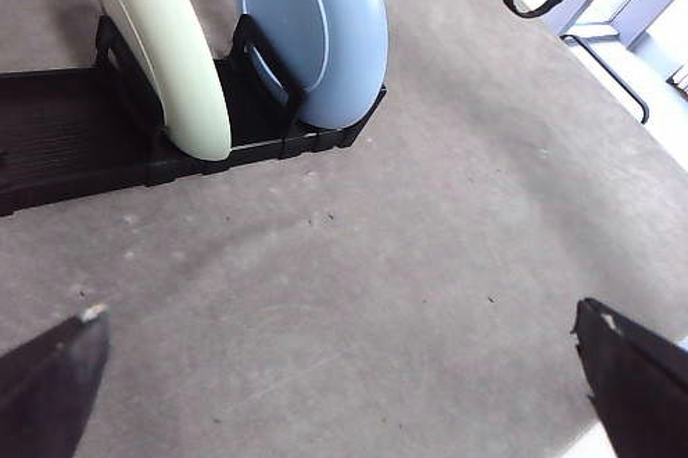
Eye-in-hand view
**Question:** Left or right of the gripper: the rack near <54, 133>?
**Answer:** left

**Question:** Along the approach direction, how far is the rack near <54, 133> past the fingertips, in centimeters?
**Answer:** 35.4

